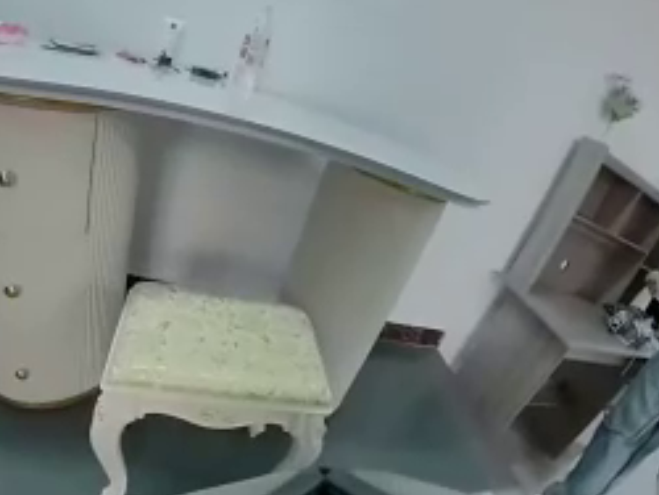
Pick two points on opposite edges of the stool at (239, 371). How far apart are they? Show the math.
Actual size ≈ 35.3 cm
Edge pixels: (96, 402), (320, 354)
Size in the image = sqrt((320 - 96)^2 + (402 - 354)^2) = 229 px
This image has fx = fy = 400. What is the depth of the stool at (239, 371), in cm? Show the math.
Depth = focal length * actual size / size in the image = 400 * 35.3 / 229 = 61.7 cm
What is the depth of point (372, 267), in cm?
80.7
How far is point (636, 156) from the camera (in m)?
1.298
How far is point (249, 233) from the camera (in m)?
1.171
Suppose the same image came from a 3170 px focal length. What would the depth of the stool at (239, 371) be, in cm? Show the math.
Depth = focal length * actual size / size in the image = 3170 * 35.3 / 229 = 488.7 cm
